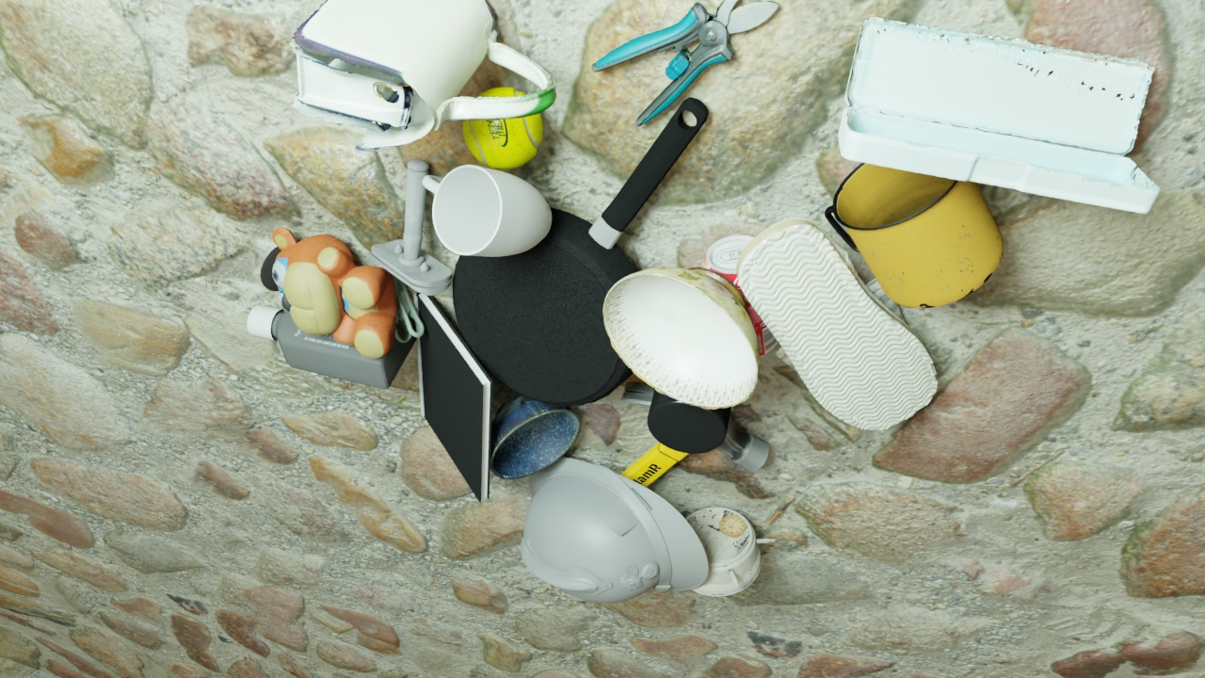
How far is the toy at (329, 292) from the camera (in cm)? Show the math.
Edge pixels: (264, 263), (396, 315)
Actual size ≈ 14.4 cm
Apparent size = √((396 − 264)² + (315 − 263)²) = 142 px
Focal length ≈ 860 px
Depth = focal length × actual size ÷ apparent size = 860 × 14.4 ÷ 142 = 87.2 cm
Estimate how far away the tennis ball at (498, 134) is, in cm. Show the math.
Edge pixels: (502, 86), (502, 170)
Actual size ≈ 6.9 cm
Apparent size = 170 − 86 = 84 px
Depth = focal length × actual size ÷ apparent size = 860 × 6.9 ÷ 84 = 70.6 cm
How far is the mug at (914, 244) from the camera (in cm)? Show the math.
Edge pixels: (829, 221), (996, 222)
Actual size ≈ 13.0 cm
Apparent size = √((996 − 829)² + (222 − 221)²) = 167 px
Depth = focal length × actual size ÷ apparent size = 860 × 13.0 ÷ 167 = 66.9 cm
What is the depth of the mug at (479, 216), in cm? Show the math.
Edge pixels: (431, 210), (551, 211)
Actual size ≈ 10.2 cm
Apparent size = √((551 − 431)² + (211 − 210)²) = 120 px
Depth = focal length × actual size ÷ apparent size = 860 × 10.2 ÷ 120 = 73.1 cm
